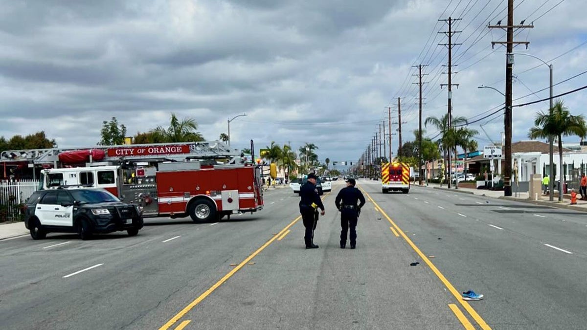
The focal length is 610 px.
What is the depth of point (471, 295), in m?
8.883
